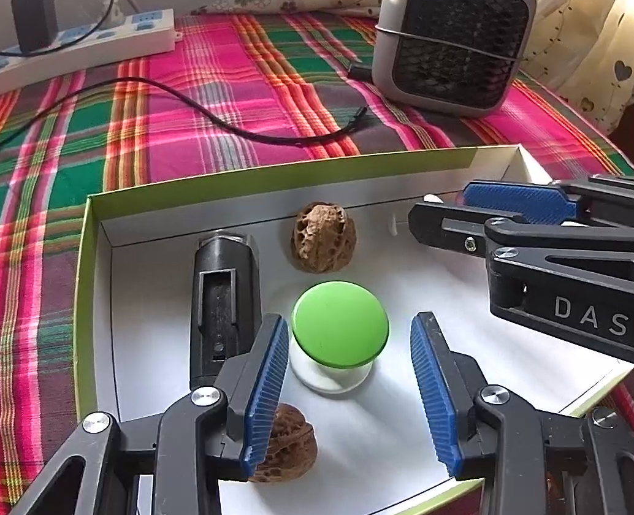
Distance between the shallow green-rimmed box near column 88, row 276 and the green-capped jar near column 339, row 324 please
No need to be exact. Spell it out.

ninety-six millimetres

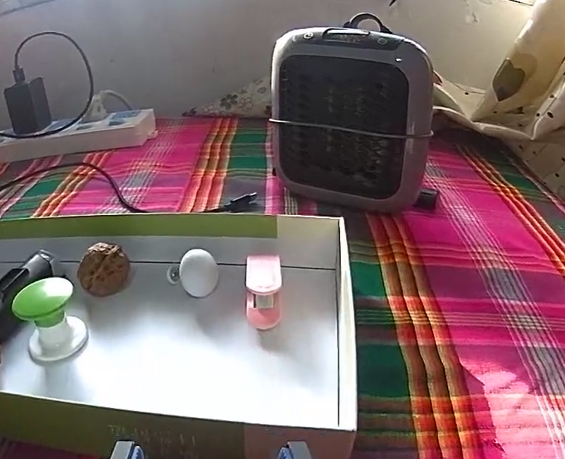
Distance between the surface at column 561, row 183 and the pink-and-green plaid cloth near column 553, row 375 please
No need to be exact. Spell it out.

five hundred sixty-five millimetres

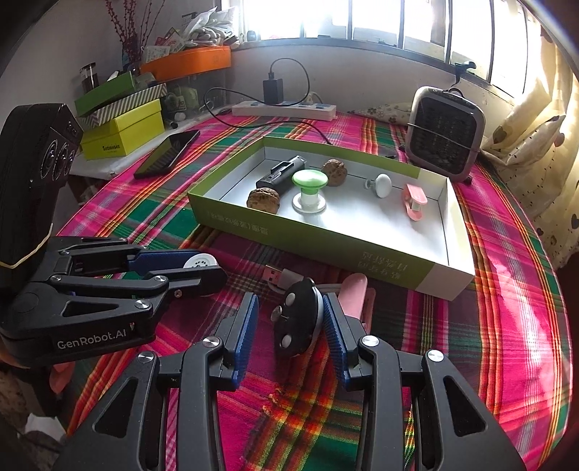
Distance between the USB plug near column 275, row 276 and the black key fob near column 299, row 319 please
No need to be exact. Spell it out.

forty-six millimetres

